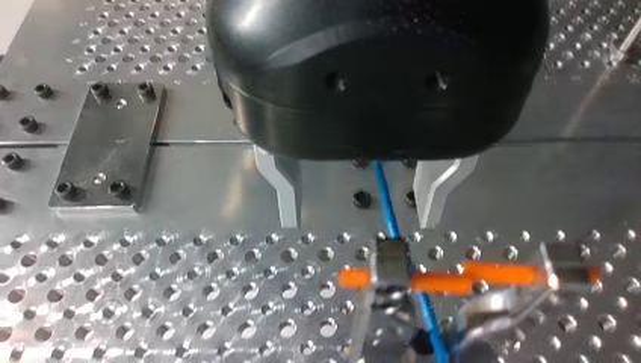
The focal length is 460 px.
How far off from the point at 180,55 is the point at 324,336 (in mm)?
230

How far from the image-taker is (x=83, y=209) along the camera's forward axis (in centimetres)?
26.3

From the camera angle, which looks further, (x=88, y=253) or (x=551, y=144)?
(x=551, y=144)

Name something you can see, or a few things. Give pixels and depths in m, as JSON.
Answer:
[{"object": "small grey clip", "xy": [393, 265], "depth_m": 0.068}]

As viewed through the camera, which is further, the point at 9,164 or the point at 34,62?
the point at 34,62

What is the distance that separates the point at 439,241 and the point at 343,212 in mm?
56

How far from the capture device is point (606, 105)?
31.2cm

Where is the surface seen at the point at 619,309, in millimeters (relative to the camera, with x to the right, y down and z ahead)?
(150, 58, 235)

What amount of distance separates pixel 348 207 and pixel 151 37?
0.208 m

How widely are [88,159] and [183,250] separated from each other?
0.088 metres

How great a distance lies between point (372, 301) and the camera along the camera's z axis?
0.073 m

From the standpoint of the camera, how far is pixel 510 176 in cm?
28.0

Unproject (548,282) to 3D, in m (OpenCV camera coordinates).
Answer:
(0.034, 0.013, 0.070)

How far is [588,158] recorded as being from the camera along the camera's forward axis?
0.942ft

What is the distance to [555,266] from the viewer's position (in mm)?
69

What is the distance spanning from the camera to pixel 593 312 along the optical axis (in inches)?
9.24

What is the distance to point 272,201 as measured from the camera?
0.269 metres

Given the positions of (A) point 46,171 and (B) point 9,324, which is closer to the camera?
(B) point 9,324
